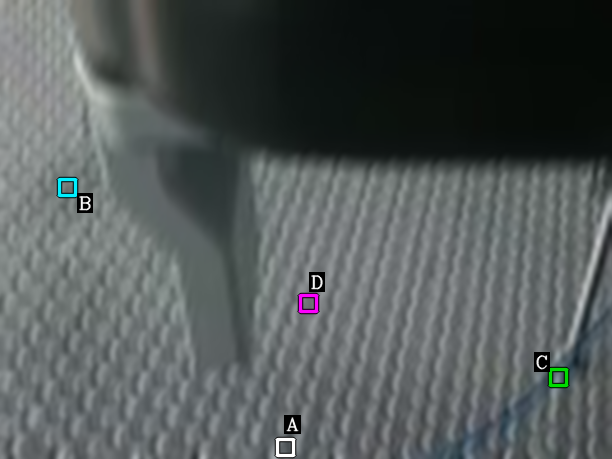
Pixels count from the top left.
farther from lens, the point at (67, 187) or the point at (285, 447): The point at (67, 187).
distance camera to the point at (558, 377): 720 millimeters.
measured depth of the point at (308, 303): 750 millimeters.
